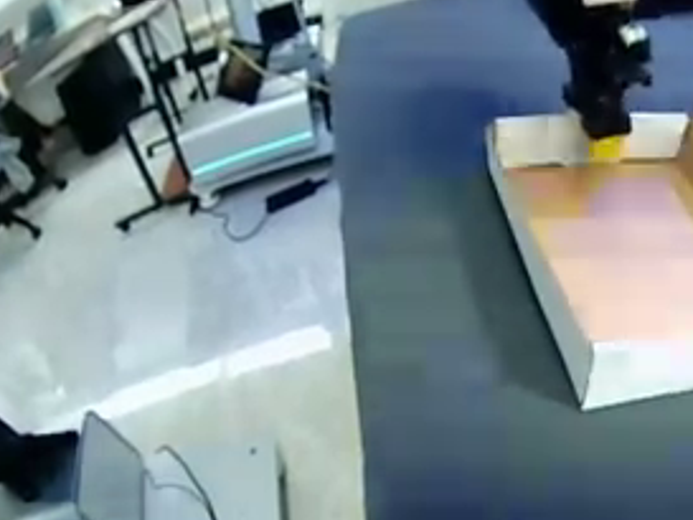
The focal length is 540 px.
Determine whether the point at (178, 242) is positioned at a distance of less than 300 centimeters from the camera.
yes
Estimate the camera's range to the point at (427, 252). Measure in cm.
Estimated at 31.4 centimeters.
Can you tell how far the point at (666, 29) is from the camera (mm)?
Looks like 571 millimeters.
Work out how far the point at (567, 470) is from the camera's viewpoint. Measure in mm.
Depth: 196 millimeters.
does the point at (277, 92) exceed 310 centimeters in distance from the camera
no
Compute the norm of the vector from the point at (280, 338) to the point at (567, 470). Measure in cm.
About 117.7 centimeters.
